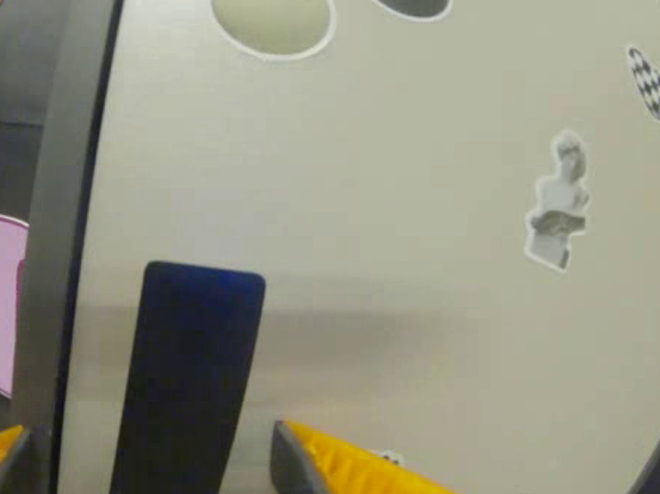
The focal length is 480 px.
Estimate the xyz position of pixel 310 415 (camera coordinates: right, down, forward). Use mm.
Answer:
(-3, 58, 140)

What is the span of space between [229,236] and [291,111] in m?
0.045

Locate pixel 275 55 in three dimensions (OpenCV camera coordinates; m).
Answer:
(-0.013, -0.065, 0.134)

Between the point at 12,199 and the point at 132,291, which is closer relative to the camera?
the point at 132,291

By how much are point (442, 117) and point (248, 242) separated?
0.260 ft

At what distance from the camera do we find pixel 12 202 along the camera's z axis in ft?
1.544

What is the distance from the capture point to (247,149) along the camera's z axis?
0.131 metres

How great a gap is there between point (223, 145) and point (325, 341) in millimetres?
70

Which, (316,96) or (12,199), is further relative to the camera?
(12,199)

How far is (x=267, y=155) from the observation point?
0.133 meters

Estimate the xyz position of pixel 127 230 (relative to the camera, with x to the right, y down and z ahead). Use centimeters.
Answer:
(-5.4, -0.5, 12.1)

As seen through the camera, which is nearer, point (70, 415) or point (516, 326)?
point (70, 415)

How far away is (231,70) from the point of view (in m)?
0.130

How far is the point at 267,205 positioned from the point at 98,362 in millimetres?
69

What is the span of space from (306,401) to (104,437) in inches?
2.40

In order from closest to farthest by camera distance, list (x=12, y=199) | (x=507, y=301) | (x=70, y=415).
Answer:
1. (x=70, y=415)
2. (x=507, y=301)
3. (x=12, y=199)

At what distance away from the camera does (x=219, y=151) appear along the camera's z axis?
12.9cm

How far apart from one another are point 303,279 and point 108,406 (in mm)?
69

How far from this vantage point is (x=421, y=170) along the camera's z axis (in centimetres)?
14.9

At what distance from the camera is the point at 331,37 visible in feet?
0.460

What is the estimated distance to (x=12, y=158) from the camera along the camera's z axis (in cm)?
47.1

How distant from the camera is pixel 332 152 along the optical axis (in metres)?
0.140

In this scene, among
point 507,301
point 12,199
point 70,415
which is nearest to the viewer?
point 70,415
